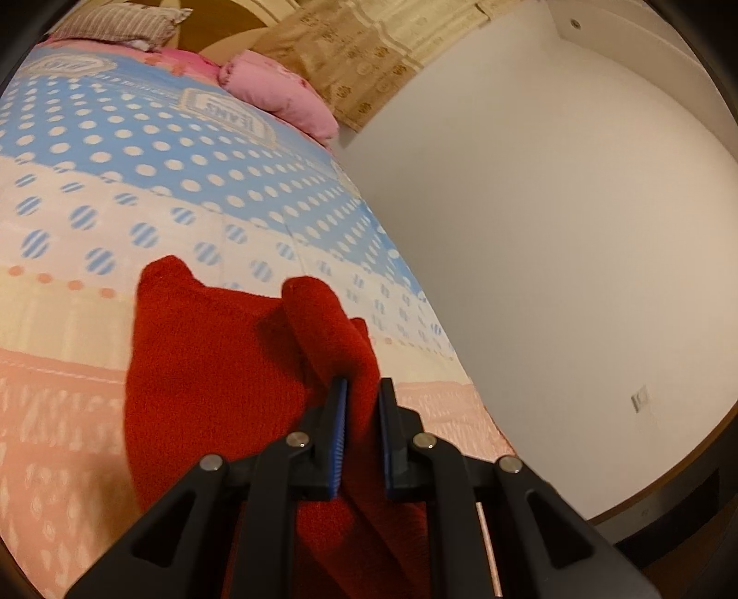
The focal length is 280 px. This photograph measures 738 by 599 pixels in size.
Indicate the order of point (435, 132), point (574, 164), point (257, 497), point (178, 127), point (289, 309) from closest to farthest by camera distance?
point (257, 497) < point (289, 309) < point (178, 127) < point (574, 164) < point (435, 132)

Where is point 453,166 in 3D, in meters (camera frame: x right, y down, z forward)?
(0.540, -0.859, 1.408)

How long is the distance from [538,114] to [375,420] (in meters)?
1.800

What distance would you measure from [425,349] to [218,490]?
455 millimetres

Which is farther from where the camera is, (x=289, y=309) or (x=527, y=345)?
(x=527, y=345)

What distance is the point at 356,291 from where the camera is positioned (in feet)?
1.423

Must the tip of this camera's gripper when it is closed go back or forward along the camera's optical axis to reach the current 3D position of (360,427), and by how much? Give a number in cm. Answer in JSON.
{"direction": "back", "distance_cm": 2.6}

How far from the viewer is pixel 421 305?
0.615 meters

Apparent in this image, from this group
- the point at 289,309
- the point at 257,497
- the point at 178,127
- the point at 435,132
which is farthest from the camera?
the point at 435,132

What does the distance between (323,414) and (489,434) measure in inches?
19.73

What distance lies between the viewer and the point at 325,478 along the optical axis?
0.223 feet

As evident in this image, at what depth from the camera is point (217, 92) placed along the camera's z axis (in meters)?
0.606

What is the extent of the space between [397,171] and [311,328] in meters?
1.810

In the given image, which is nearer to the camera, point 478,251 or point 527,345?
point 527,345

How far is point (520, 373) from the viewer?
3.575ft

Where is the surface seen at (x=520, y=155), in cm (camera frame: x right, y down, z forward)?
(85.0, -84.3, 114.2)

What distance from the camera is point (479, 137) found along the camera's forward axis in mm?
1299

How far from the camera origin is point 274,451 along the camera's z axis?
0.071m

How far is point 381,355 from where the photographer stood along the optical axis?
373mm

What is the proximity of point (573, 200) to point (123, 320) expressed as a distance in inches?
59.76

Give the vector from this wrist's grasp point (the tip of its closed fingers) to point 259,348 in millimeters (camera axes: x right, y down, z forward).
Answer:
(-53, -17, 13)

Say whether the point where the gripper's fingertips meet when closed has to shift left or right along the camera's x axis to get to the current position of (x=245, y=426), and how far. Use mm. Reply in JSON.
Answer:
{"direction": "left", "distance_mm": 52}

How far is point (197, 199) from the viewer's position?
291 mm

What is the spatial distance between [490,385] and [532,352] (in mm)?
253

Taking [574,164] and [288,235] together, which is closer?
[288,235]

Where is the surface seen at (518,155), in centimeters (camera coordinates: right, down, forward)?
(84.0, -84.5, 115.0)

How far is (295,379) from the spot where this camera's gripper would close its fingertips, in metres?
0.032
